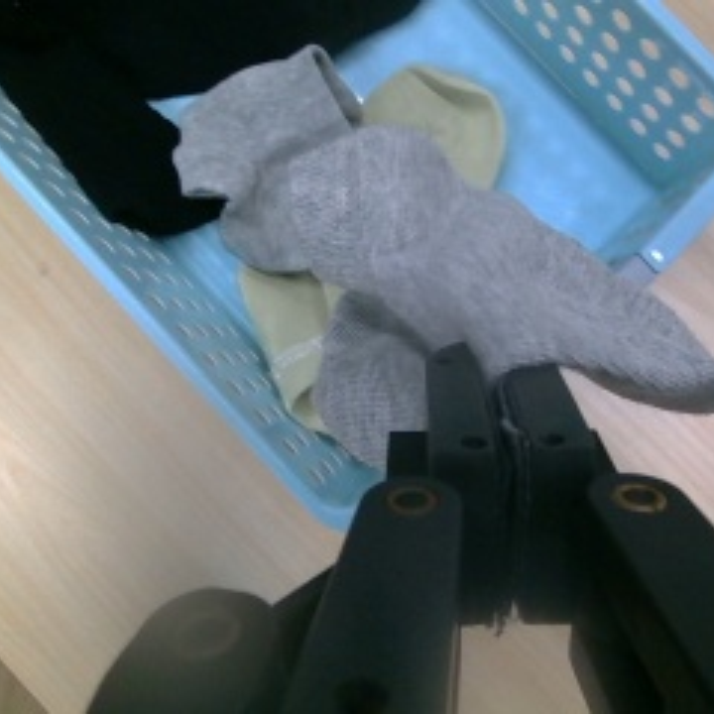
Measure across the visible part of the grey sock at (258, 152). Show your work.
Physical size ≈ 8.8 cm
Edges: (226, 245), (292, 56)
Size in pixels = √((292 - 226)² + (245 - 56)²) = 200 px
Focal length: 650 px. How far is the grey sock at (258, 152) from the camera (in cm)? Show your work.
Distance = focal length × physical size / size in pixels = 650 × 8.8 / 200 = 28.6 cm
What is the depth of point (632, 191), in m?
0.303
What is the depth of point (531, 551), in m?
0.081
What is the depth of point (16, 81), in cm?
28.8
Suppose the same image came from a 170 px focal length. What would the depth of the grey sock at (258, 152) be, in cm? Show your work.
Distance = focal length × physical size / size in pixels = 170 × 8.8 / 200 = 7.5 cm
